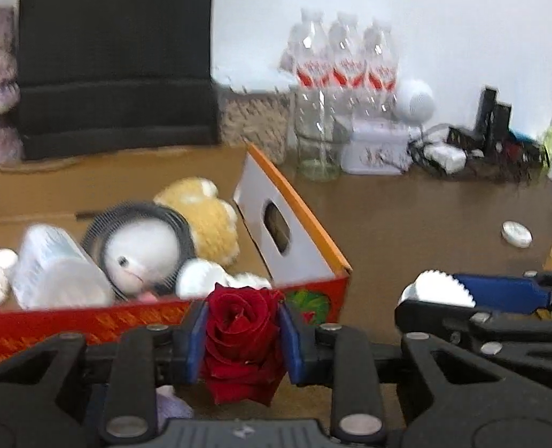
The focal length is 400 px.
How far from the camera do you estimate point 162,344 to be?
10.2 centimetres

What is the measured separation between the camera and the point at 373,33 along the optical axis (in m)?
0.59

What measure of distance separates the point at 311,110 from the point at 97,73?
0.29m

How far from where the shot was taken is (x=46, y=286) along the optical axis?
212mm

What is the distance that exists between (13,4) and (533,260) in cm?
78.8

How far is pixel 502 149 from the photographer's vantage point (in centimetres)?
71.2

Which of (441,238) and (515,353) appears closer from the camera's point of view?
(515,353)

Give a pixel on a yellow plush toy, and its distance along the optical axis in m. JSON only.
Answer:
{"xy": [211, 218], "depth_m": 0.313}

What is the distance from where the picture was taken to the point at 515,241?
427mm

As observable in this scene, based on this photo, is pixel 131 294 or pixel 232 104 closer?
pixel 131 294

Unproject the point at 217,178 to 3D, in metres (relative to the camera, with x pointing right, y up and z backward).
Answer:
(-0.062, 0.049, -0.425)

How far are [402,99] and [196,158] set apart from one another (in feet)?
1.29

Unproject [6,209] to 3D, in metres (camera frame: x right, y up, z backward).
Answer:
(-0.290, 0.014, -0.360)

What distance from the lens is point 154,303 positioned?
19.8 cm

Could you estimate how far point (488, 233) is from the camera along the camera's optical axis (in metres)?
0.45

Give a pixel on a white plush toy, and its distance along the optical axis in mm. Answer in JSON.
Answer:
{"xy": [142, 255], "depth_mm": 286}

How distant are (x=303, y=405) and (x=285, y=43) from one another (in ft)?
1.75

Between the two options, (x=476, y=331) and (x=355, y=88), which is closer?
(x=476, y=331)

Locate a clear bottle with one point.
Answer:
(56, 266)

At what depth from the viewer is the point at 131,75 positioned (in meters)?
0.45
